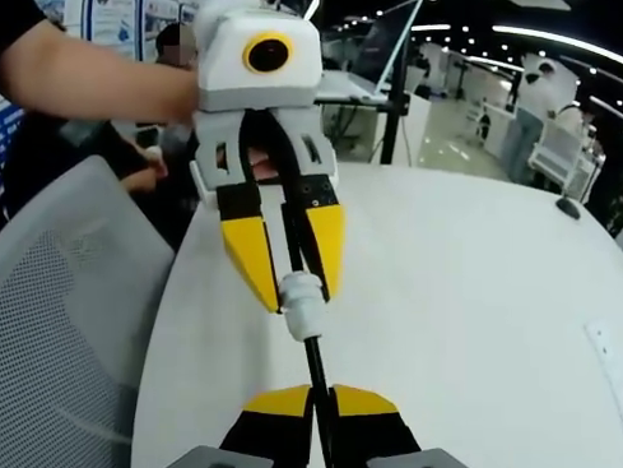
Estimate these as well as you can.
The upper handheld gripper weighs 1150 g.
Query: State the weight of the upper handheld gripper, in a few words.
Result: 1150 g
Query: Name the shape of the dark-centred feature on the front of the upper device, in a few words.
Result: round
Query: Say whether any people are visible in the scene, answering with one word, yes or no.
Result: yes
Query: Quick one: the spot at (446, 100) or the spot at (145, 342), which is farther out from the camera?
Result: The spot at (446, 100)
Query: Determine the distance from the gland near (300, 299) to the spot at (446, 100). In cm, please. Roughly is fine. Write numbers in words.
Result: Six hundred twenty centimetres
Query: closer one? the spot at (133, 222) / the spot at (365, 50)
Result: The spot at (133, 222)
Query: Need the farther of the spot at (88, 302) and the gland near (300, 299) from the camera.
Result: The spot at (88, 302)
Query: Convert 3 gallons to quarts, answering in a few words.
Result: 12 quarts
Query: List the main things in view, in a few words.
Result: grippers, table, chairs, black rod, white fitting, people
